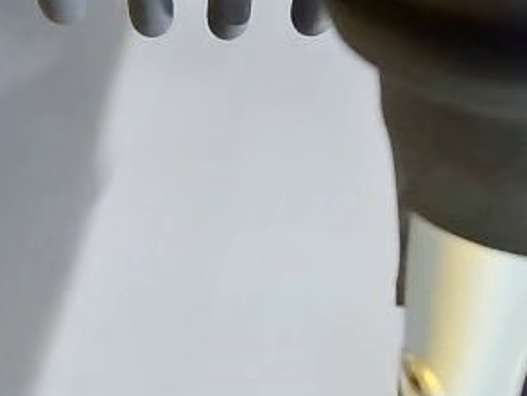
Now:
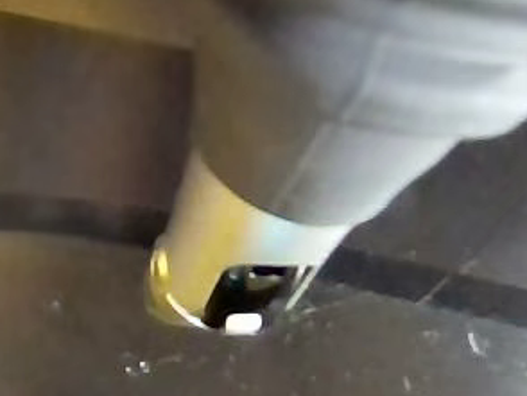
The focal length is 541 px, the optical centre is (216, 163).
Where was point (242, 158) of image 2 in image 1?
moved
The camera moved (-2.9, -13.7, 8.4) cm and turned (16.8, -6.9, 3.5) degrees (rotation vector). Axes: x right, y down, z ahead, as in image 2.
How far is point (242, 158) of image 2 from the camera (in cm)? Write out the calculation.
In image 1: it moved, so can't triangulate
Depth ≈ 8.4 cm
